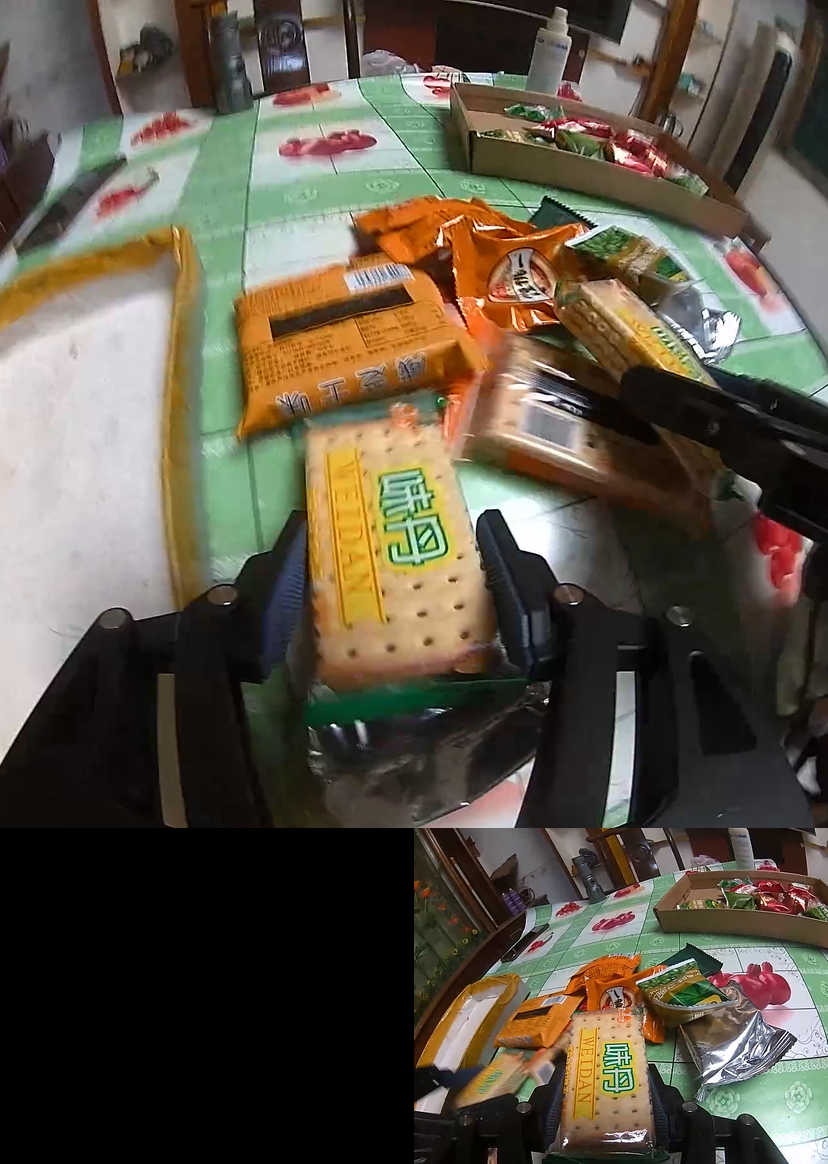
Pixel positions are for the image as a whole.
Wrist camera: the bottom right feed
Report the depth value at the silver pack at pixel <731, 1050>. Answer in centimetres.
10.7 cm
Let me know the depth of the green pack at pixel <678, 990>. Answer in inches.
5.0 in
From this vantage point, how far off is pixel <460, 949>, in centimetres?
100.4 cm
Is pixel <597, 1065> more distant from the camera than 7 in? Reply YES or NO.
NO
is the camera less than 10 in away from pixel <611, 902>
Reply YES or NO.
NO
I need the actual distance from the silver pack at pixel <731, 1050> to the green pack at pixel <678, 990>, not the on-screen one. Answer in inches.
2.0 in
